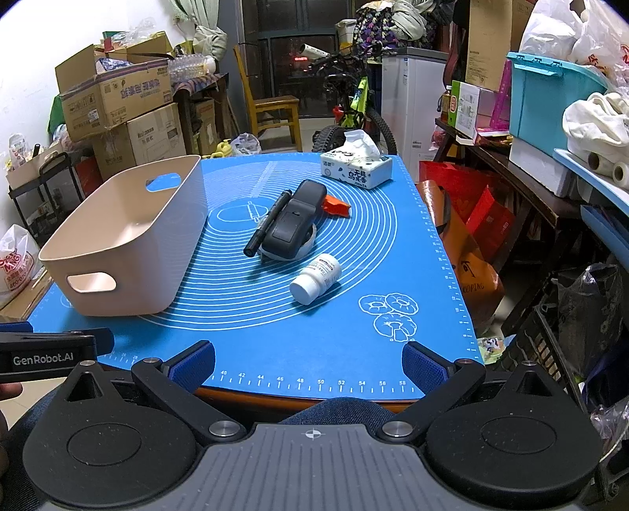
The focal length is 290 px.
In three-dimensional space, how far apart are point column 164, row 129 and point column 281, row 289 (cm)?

~118.3 centimetres

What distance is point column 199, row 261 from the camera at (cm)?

~42.1 centimetres

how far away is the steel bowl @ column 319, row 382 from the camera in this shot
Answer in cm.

no steel bowl visible

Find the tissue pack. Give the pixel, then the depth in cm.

column 356, row 168, 56.2 centimetres

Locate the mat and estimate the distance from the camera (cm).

column 275, row 346, 30.2 centimetres

